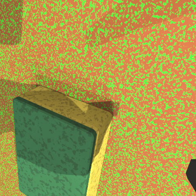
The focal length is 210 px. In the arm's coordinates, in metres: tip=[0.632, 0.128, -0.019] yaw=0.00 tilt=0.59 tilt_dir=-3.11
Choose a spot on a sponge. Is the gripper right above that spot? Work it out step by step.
Sponge: at (59, 143)
Where the gripper would land: (139, 99)
Offset right in the image ≈ -0.043 m
Offset up in the image ≈ -0.037 m
Image right, in the arm's axes = (cos(yaw), sin(yaw)) = (cos(0.00), sin(0.00)) = (1.000, 0.000)
Image up, in the arm's axes = (-sin(yaw), cos(yaw)) = (0.000, 1.000)
Move = offset right × image right + offset up × image up = -0.043 × (1.000, 0.000) + (-0.037) × (0.000, 1.000) = (-0.043, -0.037) m
Goal = tip + move = (0.632, 0.128) + (-0.043, -0.037) = (0.589, 0.091) m
Distance to move = √((-0.043)² + (-0.037)²) = 0.057 m
Lined up (within 0.02 m)? 0.057 ≥ 0.02, so no
